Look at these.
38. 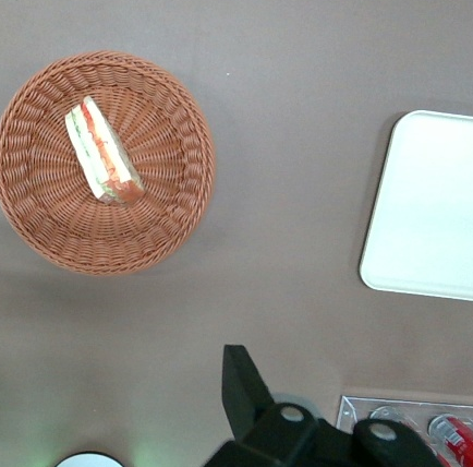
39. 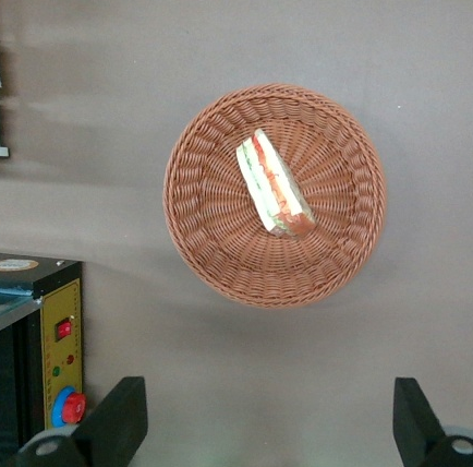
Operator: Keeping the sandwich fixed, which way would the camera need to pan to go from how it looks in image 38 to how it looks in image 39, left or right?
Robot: Left.
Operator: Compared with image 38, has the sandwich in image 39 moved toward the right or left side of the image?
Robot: Right.
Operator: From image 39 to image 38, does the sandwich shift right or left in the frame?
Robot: Left.
